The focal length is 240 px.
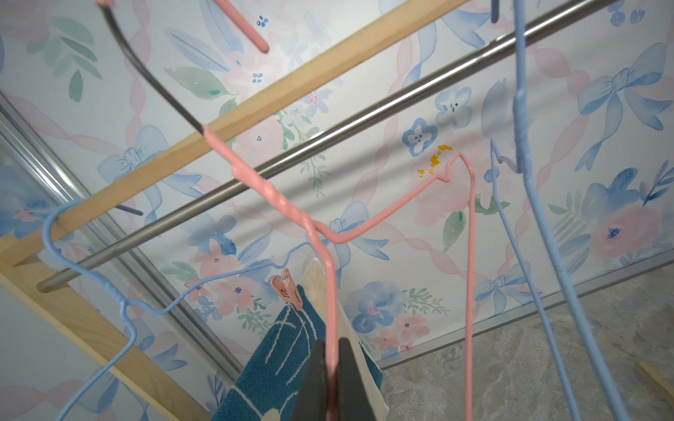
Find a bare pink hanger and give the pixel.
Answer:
(394, 208)

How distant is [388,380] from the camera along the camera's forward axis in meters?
0.567

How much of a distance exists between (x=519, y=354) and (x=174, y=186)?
2.520 feet

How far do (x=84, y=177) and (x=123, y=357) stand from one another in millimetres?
377

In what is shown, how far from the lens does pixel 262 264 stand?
52.0 cm

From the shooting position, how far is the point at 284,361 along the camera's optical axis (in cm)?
28.4

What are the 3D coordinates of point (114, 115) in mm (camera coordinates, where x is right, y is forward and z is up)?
(-372, 404, 160)

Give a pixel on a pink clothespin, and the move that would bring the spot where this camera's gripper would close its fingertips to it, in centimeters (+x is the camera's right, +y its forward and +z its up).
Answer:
(287,288), offset (-5.8, 21.4, -4.1)

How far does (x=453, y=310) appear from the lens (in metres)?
0.586

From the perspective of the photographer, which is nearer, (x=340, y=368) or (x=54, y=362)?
(x=340, y=368)

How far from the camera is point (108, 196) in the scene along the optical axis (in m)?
0.163

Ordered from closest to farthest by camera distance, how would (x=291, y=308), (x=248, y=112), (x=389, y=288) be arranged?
(x=248, y=112)
(x=291, y=308)
(x=389, y=288)

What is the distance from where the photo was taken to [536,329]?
51.6 cm

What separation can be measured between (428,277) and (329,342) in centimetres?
52.7

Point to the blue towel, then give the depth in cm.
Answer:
(277, 350), 27.8 cm

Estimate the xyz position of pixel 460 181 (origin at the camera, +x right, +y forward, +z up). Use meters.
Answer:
(0.257, 0.473, 0.062)

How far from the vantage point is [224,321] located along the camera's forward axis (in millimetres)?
570

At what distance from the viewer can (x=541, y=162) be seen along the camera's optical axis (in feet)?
1.529

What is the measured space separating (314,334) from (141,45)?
0.495 metres
